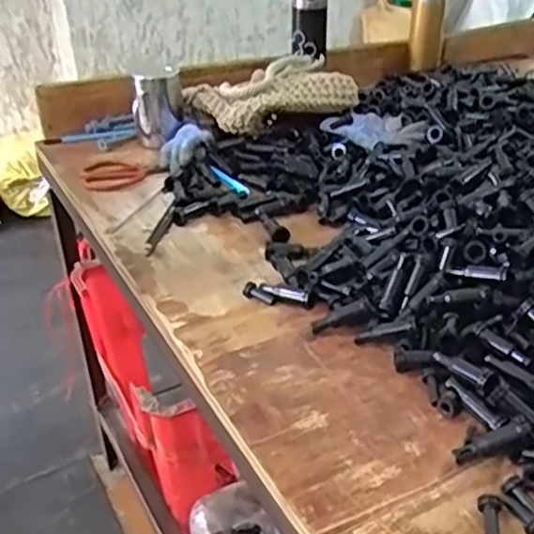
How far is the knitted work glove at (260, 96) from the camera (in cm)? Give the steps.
Edge pixels: (201, 111), (350, 75)
Real size ≈ 24.8 cm
Size in the image = √((350 - 201)² + (111 - 75)²) = 153 px
Focal length ≈ 690 px
Distance = focal length × real size / size in the image = 690 × 24.8 / 153 = 111.8 cm
